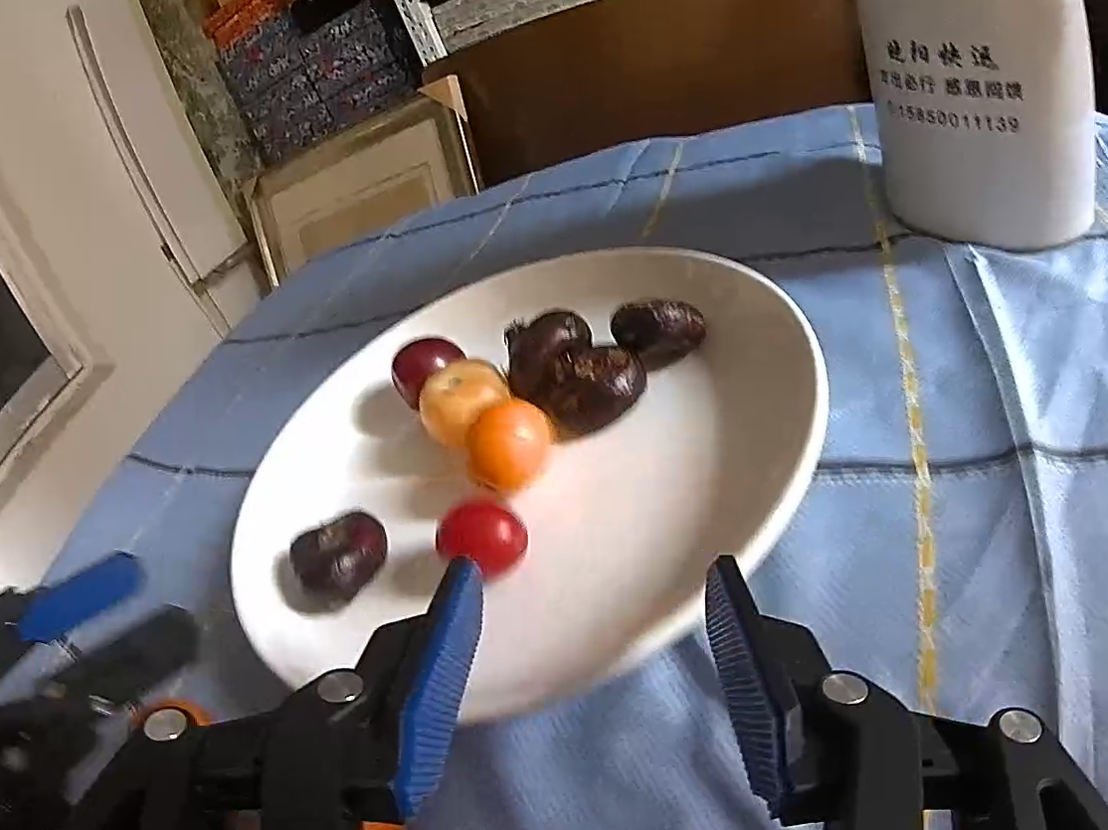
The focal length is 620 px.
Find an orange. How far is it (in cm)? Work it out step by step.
Location: (511, 436)
Edges: (469, 431), (547, 458)
Size in pixels = sqrt((547 - 469)^2 + (458 - 431)^2) = 83 px
Real size: about 3.1 cm
Depth = focal length * real size / size in pixels = 620 * 3.1 / 83 = 23.2 cm
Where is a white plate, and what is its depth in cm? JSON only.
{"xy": [704, 468], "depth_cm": 22.1}
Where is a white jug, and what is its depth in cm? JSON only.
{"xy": [970, 2], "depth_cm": 19.7}
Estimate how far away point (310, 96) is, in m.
1.222
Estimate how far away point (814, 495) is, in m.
0.203
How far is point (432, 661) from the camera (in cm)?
8.7
